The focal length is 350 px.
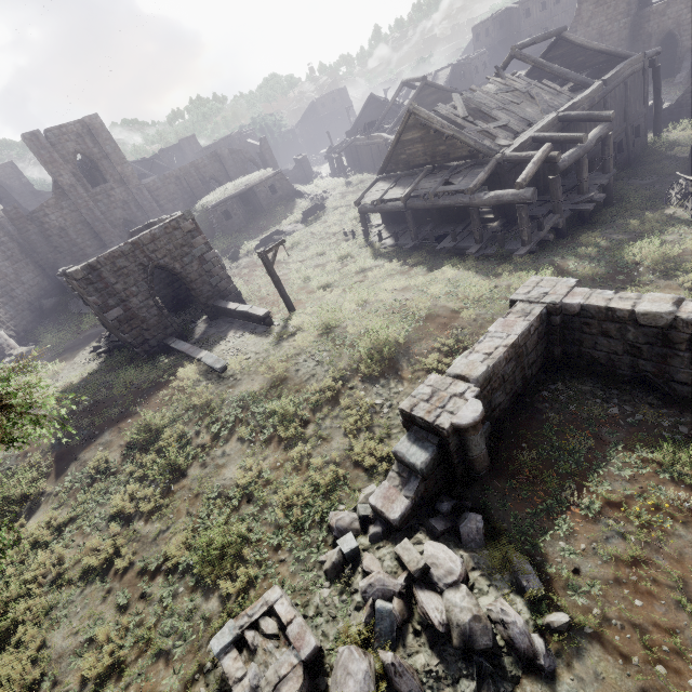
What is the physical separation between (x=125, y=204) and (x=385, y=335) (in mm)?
32681

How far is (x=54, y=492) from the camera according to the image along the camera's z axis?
36.2 feet

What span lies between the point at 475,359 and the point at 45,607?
37.5 ft

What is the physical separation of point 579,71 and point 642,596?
30.4m

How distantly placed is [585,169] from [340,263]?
13291 millimetres

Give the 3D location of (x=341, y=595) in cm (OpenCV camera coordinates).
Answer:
(-9, 474, 658)

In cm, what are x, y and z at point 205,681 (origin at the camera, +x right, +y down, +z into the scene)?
(-242, 580, 597)

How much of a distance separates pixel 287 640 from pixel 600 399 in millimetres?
8719

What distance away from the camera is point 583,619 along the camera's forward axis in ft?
17.6

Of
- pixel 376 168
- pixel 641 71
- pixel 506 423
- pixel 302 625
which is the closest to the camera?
pixel 302 625

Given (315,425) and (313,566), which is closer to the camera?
(313,566)

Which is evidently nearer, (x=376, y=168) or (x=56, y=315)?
(x=56, y=315)

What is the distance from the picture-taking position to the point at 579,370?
9.37 m

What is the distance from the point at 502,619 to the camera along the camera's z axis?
5.46m

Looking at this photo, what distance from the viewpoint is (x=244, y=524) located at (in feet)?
27.7

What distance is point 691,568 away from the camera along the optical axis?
5609mm

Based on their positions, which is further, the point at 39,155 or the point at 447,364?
the point at 39,155

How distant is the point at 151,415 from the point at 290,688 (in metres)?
9.48

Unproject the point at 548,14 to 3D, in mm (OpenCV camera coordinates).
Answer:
(26715, -43670, 45594)

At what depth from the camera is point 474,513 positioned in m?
6.86

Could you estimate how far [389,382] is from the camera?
1127 cm

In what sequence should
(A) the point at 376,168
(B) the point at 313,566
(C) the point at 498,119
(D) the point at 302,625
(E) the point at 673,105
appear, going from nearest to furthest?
(D) the point at 302,625 → (B) the point at 313,566 → (C) the point at 498,119 → (E) the point at 673,105 → (A) the point at 376,168

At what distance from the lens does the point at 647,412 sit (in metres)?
8.12
